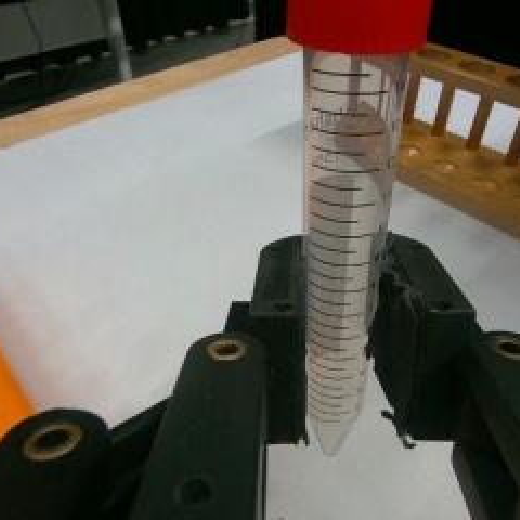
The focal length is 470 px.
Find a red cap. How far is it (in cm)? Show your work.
Pixel: (336, 27)
Opposite edges: (289, 27), (427, 27)
Apparent size = 427 - 289 = 138 px
Real size ~ 1.9 cm
Depth = focal length * real size / apparent size = 470 * 1.9 / 138 = 6.5 cm
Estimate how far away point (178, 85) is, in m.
0.50
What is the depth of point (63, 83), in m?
1.91
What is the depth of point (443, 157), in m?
0.34
